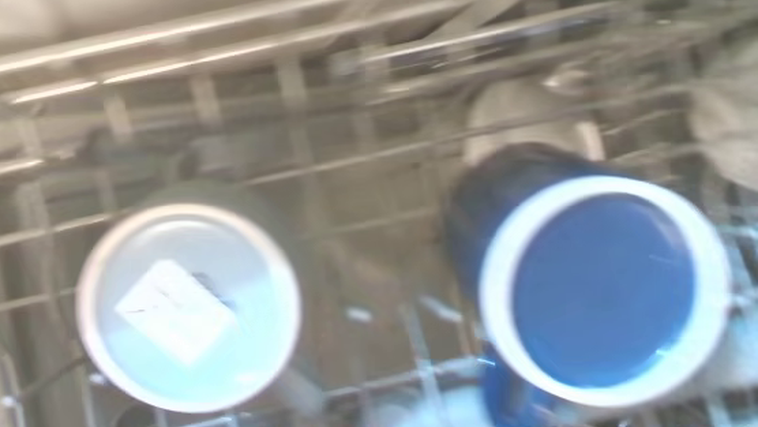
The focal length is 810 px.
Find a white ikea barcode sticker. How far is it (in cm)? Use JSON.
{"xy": [168, 306], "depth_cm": 29.5}
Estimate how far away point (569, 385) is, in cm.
30.3
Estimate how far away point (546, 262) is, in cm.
29.8
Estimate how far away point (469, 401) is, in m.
0.39
